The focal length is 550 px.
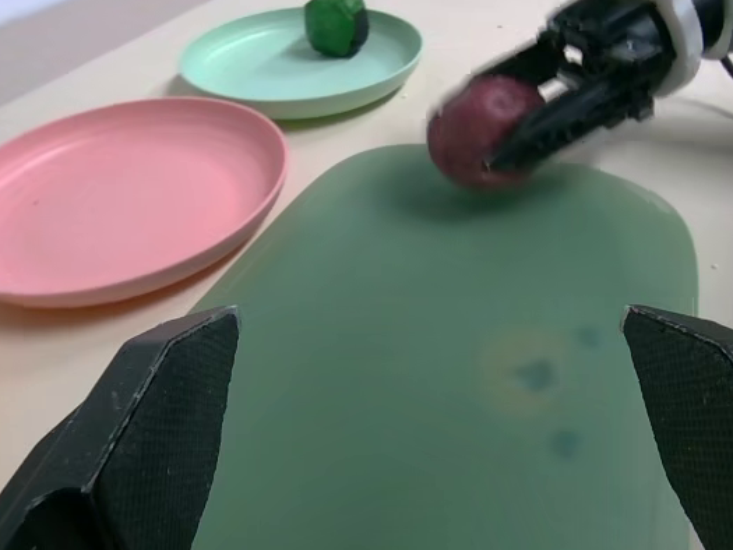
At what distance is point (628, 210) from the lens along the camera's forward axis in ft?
0.954

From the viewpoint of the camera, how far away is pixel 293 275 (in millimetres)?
274

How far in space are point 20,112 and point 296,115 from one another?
0.242 meters

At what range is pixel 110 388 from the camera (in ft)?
0.222

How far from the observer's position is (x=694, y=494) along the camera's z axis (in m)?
0.078

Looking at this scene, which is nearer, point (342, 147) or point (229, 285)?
point (229, 285)

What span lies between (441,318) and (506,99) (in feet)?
0.372

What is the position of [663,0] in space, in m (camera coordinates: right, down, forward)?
(0.143, -0.133, 0.259)

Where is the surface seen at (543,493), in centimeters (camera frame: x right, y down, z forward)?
(5.9, 7.3, 18.2)

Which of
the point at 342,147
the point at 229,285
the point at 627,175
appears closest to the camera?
the point at 229,285

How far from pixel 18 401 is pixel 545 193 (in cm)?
27.5

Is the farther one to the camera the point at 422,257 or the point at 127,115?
the point at 127,115

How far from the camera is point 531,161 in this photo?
0.865 feet

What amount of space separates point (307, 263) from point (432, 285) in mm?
65

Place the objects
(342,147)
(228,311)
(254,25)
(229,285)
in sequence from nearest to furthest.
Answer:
1. (228,311)
2. (229,285)
3. (342,147)
4. (254,25)

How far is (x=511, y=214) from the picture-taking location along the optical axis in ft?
0.970

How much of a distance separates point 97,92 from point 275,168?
241 mm

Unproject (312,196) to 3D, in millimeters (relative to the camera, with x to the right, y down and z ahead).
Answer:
(-32, -46, 326)

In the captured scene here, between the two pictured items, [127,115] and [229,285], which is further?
[127,115]

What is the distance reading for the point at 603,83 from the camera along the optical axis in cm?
26.2

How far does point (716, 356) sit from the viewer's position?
0.073 meters

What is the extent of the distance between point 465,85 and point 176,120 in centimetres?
21.1

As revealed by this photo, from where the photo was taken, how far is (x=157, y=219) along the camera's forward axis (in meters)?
0.318
